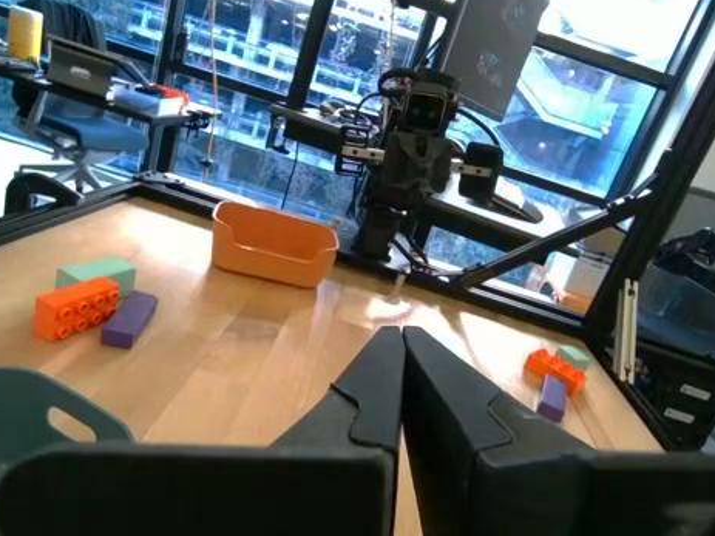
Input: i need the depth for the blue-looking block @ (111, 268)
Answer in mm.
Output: 458 mm.
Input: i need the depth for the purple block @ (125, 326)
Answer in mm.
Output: 413 mm.
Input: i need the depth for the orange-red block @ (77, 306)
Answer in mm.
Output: 396 mm.
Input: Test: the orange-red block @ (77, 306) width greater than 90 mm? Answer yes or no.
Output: No.
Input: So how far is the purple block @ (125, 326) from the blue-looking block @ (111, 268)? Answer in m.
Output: 0.075 m.
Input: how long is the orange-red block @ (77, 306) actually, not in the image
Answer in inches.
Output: 2.6 in.
